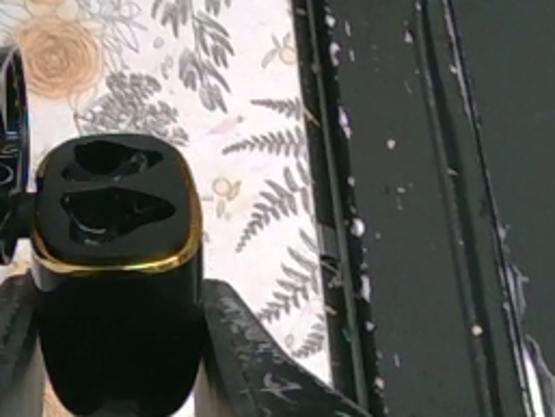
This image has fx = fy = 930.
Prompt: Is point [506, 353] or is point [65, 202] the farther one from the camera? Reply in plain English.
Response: Point [506, 353] lies farther out.

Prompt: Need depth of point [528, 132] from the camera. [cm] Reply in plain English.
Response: Roughly 43.0 centimeters.

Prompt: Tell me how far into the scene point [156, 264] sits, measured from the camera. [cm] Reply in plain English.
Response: It's 11.6 centimeters away.

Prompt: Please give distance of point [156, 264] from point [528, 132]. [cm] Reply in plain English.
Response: Around 34.0 centimeters, point to point.

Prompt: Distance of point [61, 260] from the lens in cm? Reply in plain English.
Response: Estimated at 11.4 centimeters.

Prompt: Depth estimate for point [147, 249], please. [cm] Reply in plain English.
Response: It's 11.7 centimeters away.

